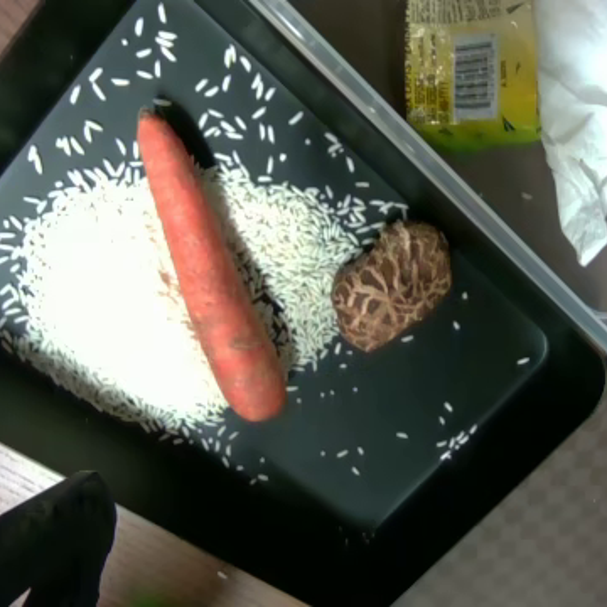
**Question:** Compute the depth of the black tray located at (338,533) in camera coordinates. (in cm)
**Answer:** 30.9 centimeters

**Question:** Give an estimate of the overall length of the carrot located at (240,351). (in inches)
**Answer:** 5.2 inches

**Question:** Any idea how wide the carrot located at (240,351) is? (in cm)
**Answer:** 2.2 centimeters

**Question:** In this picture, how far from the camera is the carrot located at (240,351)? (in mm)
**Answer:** 230 millimeters

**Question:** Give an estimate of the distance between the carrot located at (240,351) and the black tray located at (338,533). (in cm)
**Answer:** 14.0 centimeters

